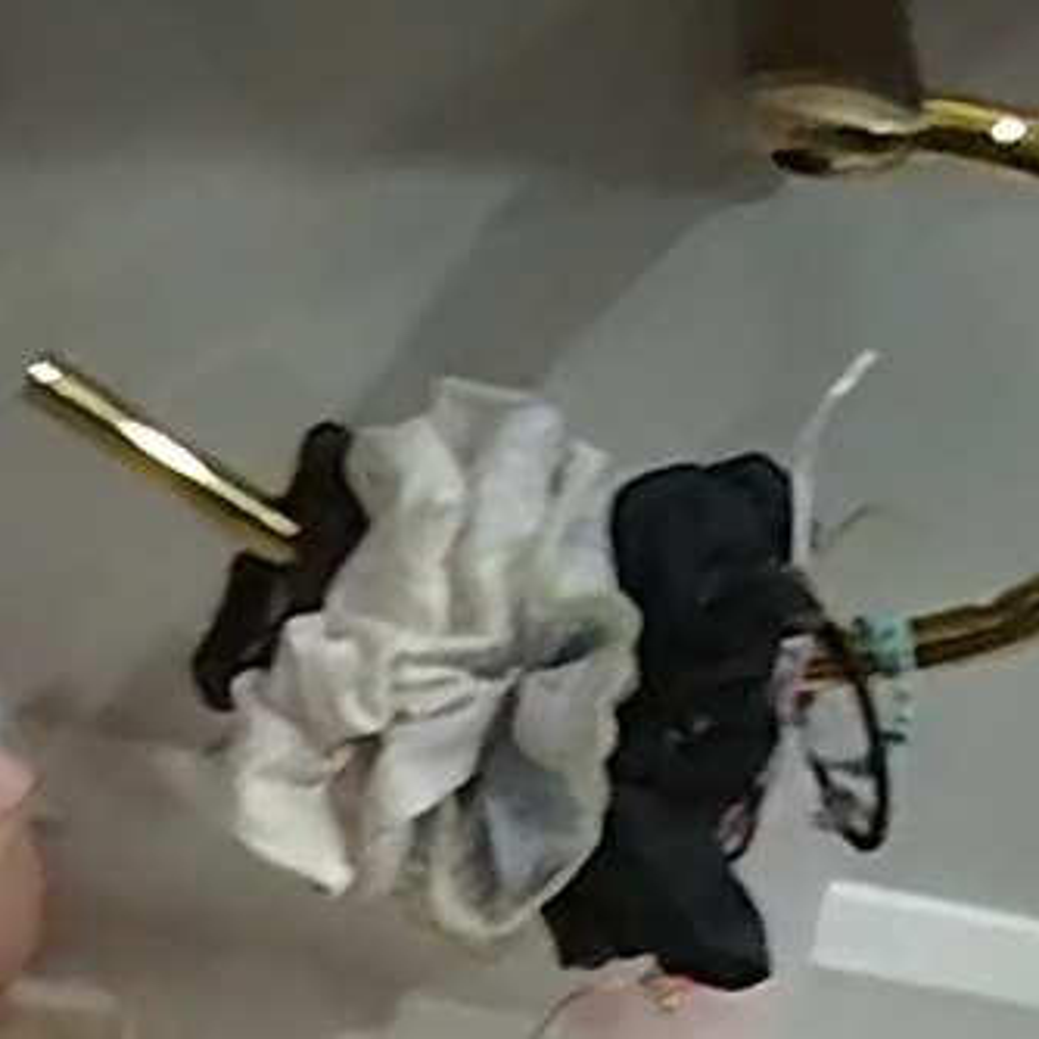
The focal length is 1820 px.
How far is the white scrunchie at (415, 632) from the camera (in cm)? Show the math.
Opposite edges: (454, 376), (454, 935)
Actual size ≈ 10.9 cm
Apparent size = 935 - 376 = 559 px
Distance from the camera = focal length * actual size / apparent size = 1820 * 10.9 / 559 = 35.5 cm
